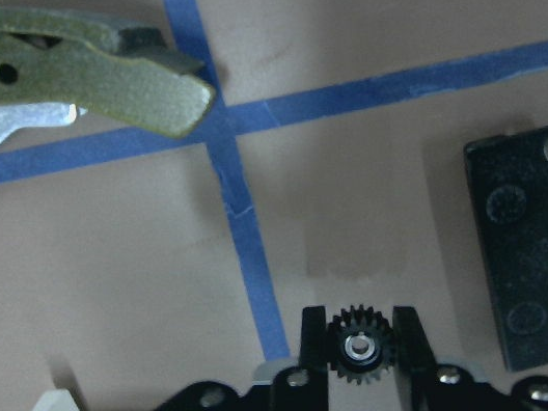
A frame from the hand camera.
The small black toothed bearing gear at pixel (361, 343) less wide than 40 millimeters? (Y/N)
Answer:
Y
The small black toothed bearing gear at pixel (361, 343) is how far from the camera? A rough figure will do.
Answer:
About 140 millimeters
